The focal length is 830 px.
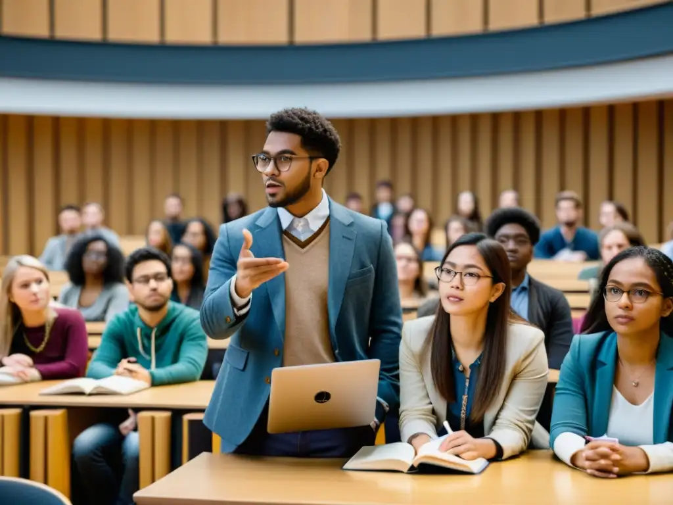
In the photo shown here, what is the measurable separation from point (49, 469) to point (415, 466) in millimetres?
1587

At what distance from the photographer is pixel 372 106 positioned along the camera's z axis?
8.29 metres

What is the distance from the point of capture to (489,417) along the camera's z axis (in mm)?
2246

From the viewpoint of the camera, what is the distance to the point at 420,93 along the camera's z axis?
815 centimetres

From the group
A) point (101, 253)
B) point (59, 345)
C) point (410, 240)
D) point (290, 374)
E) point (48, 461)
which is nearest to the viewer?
point (290, 374)

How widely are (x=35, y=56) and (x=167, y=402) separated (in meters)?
6.02

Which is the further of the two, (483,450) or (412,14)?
(412,14)

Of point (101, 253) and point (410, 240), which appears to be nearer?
point (101, 253)

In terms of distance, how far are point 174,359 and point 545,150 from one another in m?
6.77

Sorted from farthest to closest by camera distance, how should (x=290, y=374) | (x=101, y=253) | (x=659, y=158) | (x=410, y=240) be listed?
1. (x=659, y=158)
2. (x=410, y=240)
3. (x=101, y=253)
4. (x=290, y=374)

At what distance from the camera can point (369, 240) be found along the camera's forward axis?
220cm

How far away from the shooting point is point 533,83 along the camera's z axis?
768 cm

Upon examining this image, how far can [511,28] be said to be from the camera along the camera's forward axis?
26.5 feet

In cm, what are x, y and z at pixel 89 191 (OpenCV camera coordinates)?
(-297, -74, 996)

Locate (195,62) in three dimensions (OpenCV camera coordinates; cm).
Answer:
(-142, -191, 831)

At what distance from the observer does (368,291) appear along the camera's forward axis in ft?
7.16

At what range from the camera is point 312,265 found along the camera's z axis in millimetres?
2137

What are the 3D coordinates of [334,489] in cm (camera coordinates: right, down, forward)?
(0, 53, 186)

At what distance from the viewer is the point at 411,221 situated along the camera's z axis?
7.11 meters

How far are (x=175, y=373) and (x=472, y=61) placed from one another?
17.6 feet

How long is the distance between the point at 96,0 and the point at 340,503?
26.7 feet

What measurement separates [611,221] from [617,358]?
4.77 meters

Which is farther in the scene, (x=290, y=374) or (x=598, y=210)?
(x=598, y=210)
